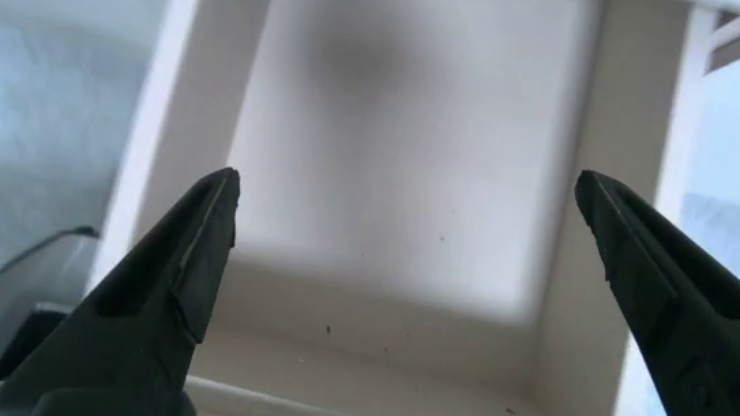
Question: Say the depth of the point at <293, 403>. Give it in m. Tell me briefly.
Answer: Depth: 0.298 m.

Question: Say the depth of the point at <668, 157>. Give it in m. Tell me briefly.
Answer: Depth: 0.310 m.

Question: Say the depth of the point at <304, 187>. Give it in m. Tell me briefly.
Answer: Depth: 0.428 m.

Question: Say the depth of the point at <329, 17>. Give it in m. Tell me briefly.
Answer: Depth: 0.433 m.

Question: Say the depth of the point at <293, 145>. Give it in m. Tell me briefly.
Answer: Depth: 0.429 m.

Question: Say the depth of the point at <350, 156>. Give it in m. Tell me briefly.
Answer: Depth: 0.436 m.

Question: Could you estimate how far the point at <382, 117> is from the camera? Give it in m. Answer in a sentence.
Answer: That's 0.440 m.

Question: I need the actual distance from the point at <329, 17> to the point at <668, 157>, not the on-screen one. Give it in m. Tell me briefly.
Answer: Around 0.319 m.

